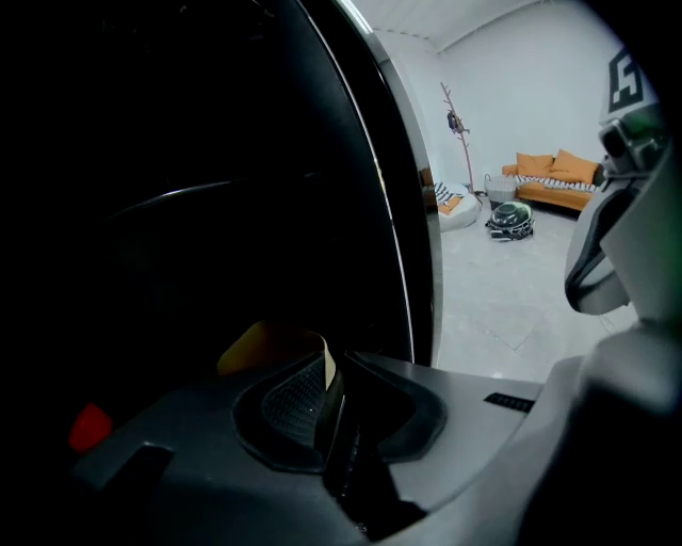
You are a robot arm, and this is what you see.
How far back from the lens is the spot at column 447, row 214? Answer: 56.1 in
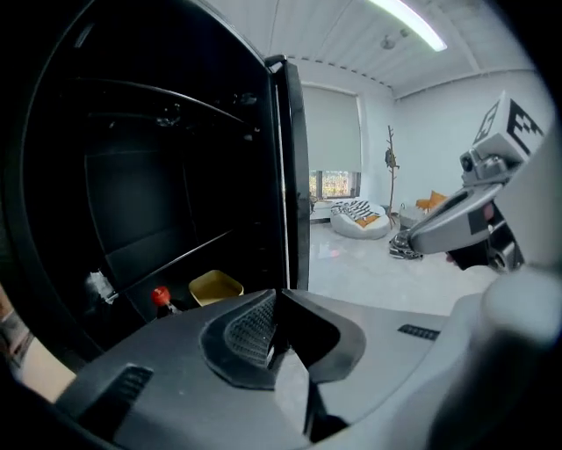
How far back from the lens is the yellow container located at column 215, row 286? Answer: 14.0 in
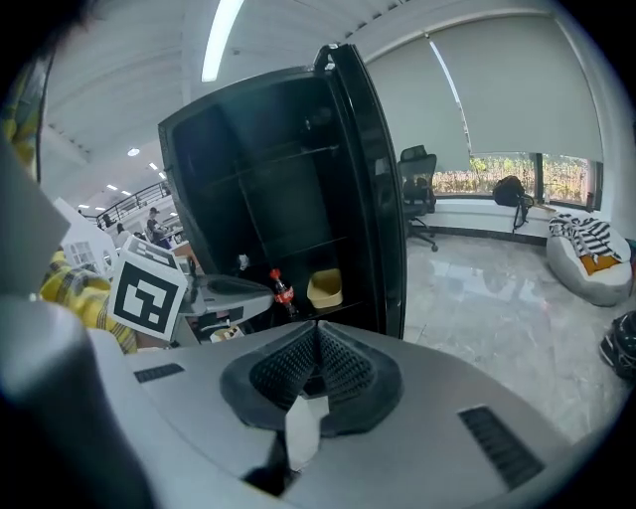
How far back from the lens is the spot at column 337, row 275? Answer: 21.0 in
